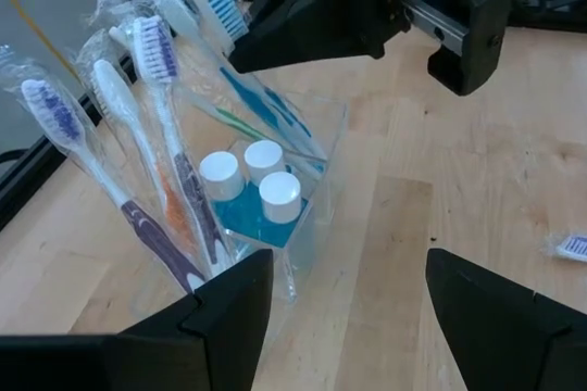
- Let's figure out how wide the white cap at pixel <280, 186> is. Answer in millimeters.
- Probably around 21 mm.
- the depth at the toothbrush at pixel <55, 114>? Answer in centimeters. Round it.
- Maybe 15 cm.
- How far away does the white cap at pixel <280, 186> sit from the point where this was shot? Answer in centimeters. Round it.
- I'd estimate 19 cm.
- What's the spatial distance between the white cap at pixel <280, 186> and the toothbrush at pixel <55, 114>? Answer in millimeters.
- About 105 mm, straight-line.
